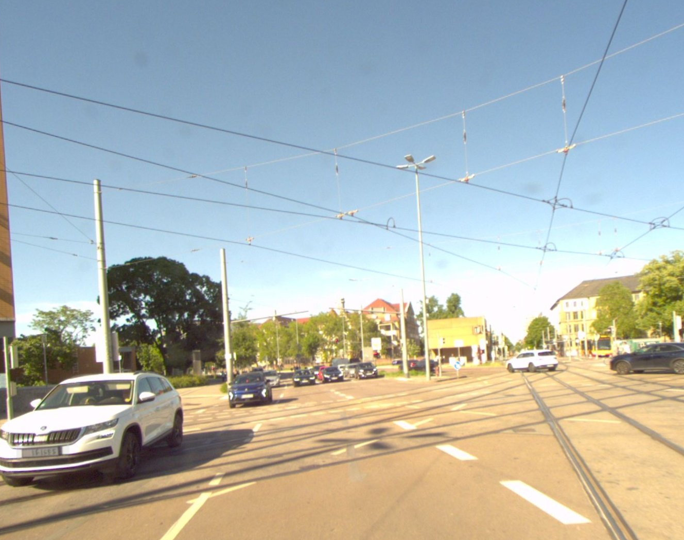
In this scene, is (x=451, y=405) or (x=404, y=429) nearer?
(x=404, y=429)

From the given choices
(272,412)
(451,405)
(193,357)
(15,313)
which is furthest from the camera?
(193,357)

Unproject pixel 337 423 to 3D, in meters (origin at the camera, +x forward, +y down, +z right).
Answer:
(12.42, 4.24, -0.13)

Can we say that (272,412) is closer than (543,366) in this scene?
Yes

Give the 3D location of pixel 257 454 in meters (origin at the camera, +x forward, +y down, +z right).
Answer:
(8.70, 3.61, -1.68)

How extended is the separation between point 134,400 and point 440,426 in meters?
7.07

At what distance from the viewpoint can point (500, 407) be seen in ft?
46.8

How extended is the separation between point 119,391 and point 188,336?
210 feet

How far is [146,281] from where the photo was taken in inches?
2923

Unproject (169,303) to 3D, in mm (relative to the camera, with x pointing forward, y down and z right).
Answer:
(70298, 5210, -25793)

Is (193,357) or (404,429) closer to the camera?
(404,429)

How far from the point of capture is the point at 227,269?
116 feet

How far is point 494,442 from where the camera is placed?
8985 millimetres

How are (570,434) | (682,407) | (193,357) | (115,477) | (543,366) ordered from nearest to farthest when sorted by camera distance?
(115,477), (570,434), (682,407), (543,366), (193,357)

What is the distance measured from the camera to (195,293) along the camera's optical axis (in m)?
77.9

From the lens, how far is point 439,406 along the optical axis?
1565cm

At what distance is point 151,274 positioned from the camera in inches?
2854

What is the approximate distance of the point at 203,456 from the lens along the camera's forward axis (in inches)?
349

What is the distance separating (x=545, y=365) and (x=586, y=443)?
86.4ft

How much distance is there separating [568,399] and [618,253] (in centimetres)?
708

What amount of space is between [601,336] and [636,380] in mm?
48533

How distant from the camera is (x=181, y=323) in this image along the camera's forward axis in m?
67.7

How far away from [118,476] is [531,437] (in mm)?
7670
